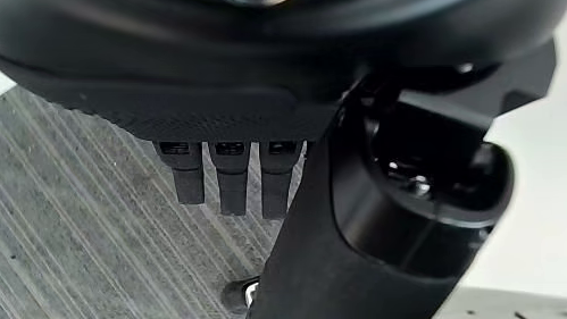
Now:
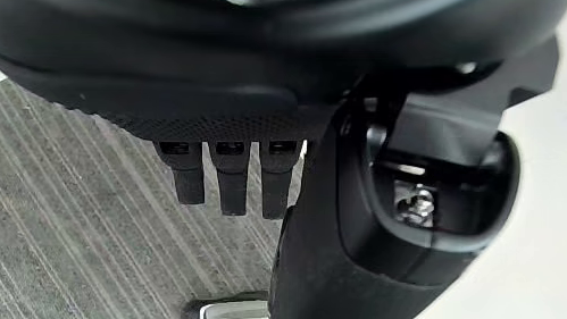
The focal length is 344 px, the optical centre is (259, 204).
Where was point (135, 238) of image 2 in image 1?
[172, 220]
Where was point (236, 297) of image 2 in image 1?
hidden
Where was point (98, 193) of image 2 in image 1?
[133, 178]
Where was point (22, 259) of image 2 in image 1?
[66, 245]
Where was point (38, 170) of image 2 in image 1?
[74, 159]
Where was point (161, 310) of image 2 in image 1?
[201, 288]
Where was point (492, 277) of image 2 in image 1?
[546, 230]
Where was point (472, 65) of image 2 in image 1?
on the gripper
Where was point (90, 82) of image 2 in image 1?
on the gripper
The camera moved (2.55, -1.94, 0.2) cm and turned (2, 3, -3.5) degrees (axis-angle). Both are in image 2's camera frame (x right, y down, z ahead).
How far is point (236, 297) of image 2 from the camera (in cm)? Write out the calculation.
In image 1: hidden, so can't triangulate
Depth ≈ 58.5 cm
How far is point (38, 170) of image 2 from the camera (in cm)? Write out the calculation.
In image 1: (74, 159)
Lens distortion: small
Corrected for the turn = (74, 159) rotated by (-2, -3, 3.5) degrees = (54, 158)
Shift in x = 54 - 38 = 16 px
Pixels from centre = 54 - 259 = -205 px
Depth = (focal length × move right - pixels from centre × move ahead) / shift = (344 × 2.55 - (-205) × 0.2) / 16 = (877.2 - (-41)) / 16 = 918.2 / 16 = 57.4 cm
